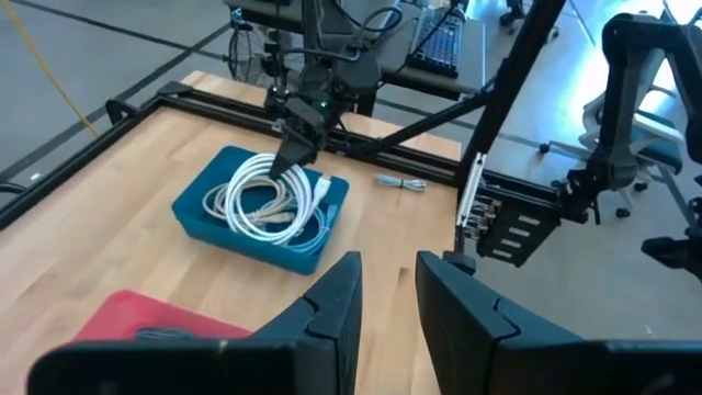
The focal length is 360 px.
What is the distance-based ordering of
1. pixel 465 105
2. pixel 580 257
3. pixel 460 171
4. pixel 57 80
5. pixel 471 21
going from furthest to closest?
pixel 57 80
pixel 580 257
pixel 471 21
pixel 460 171
pixel 465 105

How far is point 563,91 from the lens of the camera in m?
3.017

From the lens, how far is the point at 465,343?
0.227 feet

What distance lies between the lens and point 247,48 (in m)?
2.111

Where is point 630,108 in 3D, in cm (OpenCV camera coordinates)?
(50.0, -16.9, 63.5)

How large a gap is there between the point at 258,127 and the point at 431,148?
41.6 centimetres

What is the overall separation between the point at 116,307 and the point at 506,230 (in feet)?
2.522

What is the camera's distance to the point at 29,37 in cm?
240.4

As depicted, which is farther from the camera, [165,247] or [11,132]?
[11,132]

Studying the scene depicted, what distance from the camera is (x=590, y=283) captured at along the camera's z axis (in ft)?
5.623

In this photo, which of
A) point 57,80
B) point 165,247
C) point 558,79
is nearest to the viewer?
point 165,247

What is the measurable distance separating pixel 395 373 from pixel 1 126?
245.9 centimetres

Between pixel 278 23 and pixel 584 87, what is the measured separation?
3153mm

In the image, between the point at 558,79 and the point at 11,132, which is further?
the point at 558,79

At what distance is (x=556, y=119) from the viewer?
270.3 cm

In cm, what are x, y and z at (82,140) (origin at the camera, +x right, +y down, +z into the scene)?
(-145.9, -32.5, 188.9)

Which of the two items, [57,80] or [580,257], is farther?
[57,80]

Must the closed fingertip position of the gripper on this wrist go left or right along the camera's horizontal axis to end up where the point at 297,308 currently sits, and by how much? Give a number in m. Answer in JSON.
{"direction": "left", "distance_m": 0.021}

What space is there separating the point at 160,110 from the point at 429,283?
90.4 cm

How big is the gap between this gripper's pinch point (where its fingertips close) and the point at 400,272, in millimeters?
526

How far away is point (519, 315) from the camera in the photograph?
0.066 meters

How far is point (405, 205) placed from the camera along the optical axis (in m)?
0.732

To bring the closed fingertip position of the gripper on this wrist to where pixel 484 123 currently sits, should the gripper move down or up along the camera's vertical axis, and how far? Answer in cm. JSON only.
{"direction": "up", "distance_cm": 16.7}

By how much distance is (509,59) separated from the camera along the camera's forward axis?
58.5 cm

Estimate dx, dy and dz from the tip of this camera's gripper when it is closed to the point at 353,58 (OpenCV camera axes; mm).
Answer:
(-10, -216, 379)

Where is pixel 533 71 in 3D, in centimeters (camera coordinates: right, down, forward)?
(164.0, -118.2, 321.6)

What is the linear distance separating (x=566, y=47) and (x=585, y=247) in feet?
9.182
